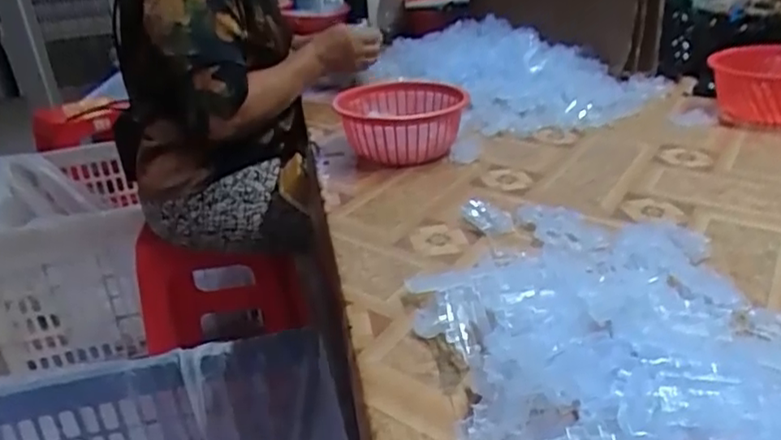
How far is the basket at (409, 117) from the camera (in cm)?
89.9
